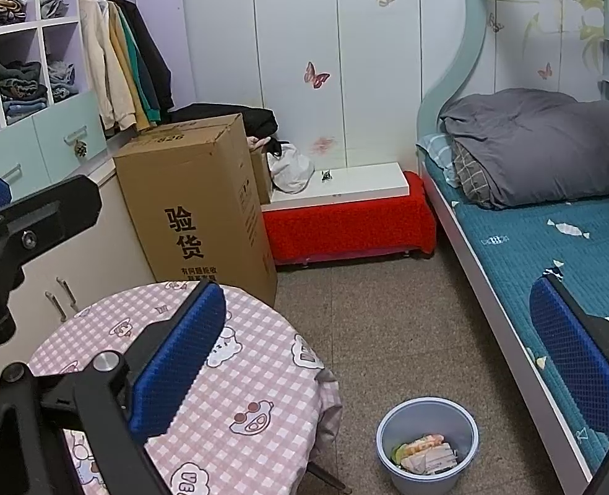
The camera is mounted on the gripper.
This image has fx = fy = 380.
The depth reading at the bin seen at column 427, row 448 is 0.93 m.
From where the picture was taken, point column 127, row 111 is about 1.34 m away.
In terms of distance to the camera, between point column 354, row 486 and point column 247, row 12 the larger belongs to point column 247, row 12.
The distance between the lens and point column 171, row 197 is 1.30 m.
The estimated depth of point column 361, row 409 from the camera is 1.21 m.
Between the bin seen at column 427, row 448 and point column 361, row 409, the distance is 0.31 m.
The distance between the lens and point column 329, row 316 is 1.63 m.
